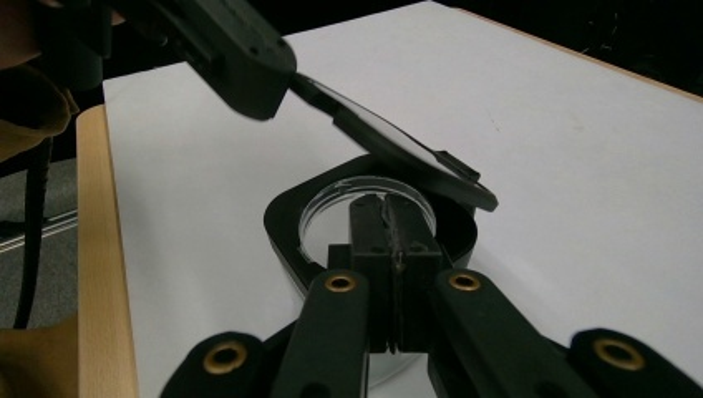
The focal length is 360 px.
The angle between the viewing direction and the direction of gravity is 45°.
